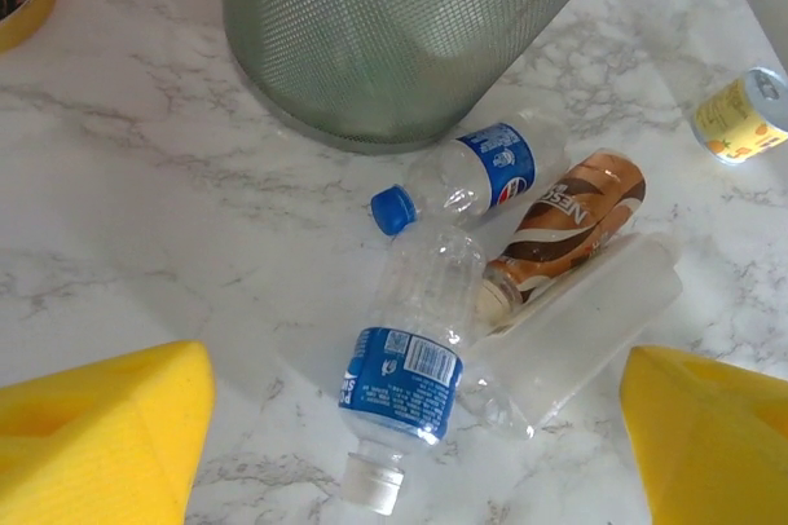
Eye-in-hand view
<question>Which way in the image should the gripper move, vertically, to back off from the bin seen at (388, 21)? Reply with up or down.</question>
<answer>down</answer>
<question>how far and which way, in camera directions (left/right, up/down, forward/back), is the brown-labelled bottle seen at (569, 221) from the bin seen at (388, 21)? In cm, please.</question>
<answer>right: 12.0, down: 10.1, forward: 9.8</answer>
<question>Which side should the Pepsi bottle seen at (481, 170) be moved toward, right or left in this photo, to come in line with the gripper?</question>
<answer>left</answer>
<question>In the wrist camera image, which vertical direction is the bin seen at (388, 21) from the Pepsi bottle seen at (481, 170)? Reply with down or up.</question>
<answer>up</answer>
